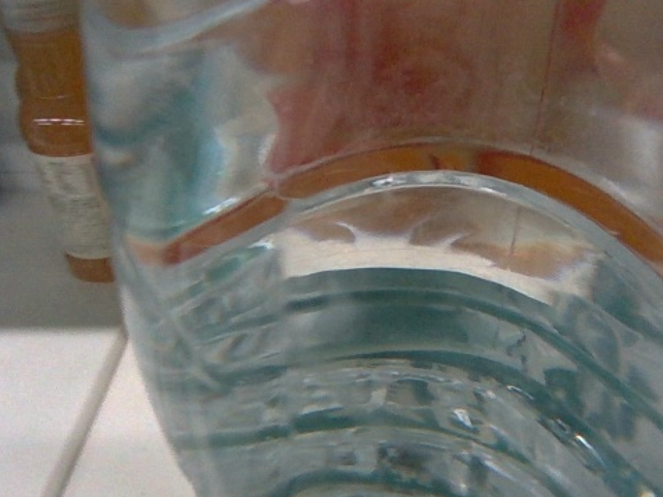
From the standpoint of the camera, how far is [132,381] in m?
0.361

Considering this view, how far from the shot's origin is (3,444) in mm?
313

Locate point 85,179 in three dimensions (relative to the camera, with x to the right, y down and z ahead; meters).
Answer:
(-0.166, -0.046, 0.388)

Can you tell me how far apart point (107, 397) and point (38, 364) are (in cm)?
5.7

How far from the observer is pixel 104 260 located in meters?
0.426

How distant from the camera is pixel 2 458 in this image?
30.5cm

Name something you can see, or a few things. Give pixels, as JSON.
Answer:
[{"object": "clear ribbed bottle", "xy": [437, 328]}]

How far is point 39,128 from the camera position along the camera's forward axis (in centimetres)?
37.6

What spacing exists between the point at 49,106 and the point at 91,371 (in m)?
0.173

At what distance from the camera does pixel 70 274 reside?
1.471 ft

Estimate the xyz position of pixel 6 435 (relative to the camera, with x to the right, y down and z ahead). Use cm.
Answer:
(-18.4, 10.7, 31.9)

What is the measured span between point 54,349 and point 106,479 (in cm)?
11.6

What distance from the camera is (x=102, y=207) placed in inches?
15.88

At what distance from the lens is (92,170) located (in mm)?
385
